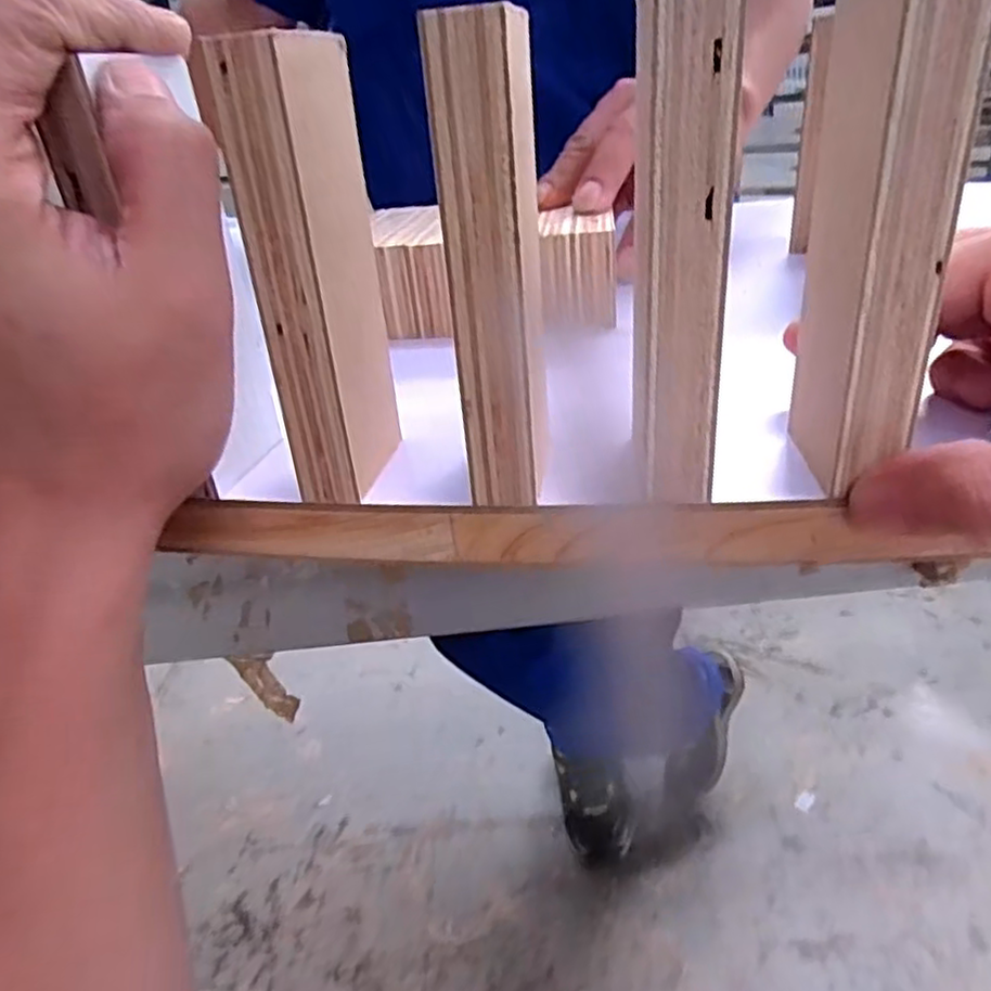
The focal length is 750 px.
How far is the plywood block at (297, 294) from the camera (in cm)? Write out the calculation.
Edges: (264, 29), (336, 502)
Actual size ≈ 12.7 cm
Size in pixels = √((336 - 264)² + (502 - 29)²) = 478 px
Depth = focal length × actual size / size in pixels = 750 × 12.7 / 478 = 19.9 cm
